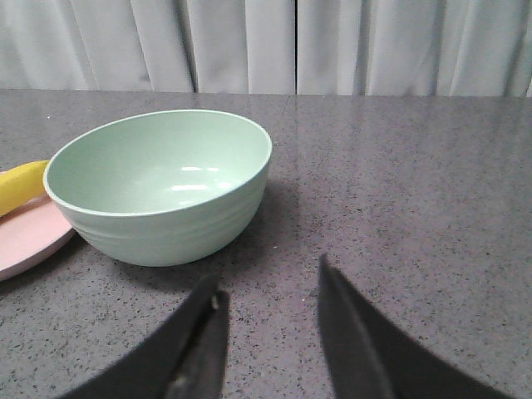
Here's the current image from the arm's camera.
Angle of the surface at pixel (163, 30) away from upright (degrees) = 3
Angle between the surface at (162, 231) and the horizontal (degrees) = 75
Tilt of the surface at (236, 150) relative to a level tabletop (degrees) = 75
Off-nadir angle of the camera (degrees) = 56
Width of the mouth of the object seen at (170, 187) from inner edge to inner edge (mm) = 191
